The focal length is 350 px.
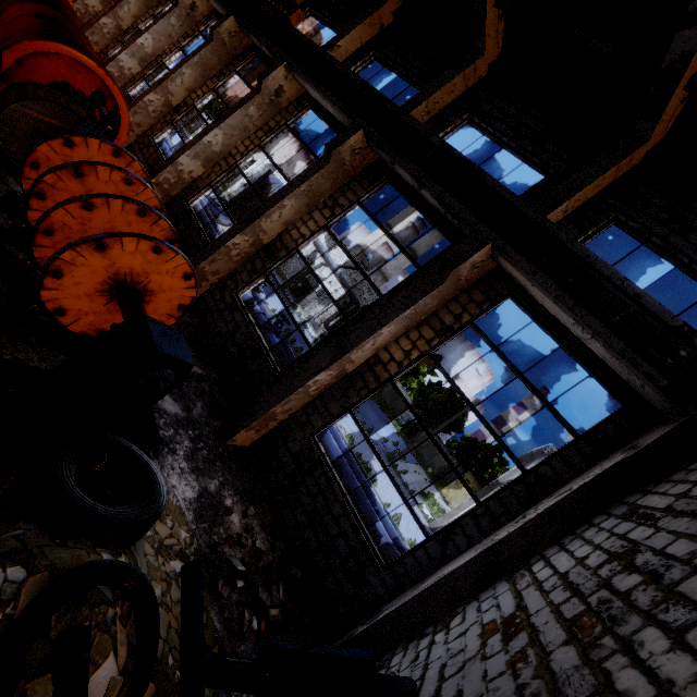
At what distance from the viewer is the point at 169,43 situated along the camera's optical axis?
50.7 feet

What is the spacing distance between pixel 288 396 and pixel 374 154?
6.81 metres

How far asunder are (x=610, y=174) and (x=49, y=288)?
9.69m

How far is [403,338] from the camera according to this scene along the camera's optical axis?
294 inches

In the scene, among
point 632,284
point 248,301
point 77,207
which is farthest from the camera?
point 248,301

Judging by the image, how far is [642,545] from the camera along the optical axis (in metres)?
3.29

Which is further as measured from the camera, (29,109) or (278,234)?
(278,234)

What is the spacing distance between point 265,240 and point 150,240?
16.9ft

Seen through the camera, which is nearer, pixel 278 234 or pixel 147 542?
pixel 147 542

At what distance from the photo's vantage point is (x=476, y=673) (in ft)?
9.96

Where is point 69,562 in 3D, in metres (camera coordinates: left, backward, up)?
(2.25, -2.81, -1.72)

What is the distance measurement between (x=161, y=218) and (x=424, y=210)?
5.75 m

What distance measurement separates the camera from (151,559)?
3.99 meters

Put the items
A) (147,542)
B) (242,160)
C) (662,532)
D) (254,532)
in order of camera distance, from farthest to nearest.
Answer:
(242,160), (254,532), (147,542), (662,532)

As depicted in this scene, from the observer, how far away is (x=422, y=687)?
343 cm

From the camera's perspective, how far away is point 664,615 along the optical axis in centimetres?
224

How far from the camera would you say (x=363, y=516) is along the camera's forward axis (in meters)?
9.52

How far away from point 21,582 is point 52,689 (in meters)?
0.72

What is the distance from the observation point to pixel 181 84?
13.2 m

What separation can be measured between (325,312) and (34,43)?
30.3 meters

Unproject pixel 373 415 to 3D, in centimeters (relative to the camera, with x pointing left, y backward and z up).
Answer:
(-230, -3278, -630)

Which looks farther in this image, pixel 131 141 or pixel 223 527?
pixel 131 141

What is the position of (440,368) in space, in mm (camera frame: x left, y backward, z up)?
(-1858, -7035, -407)
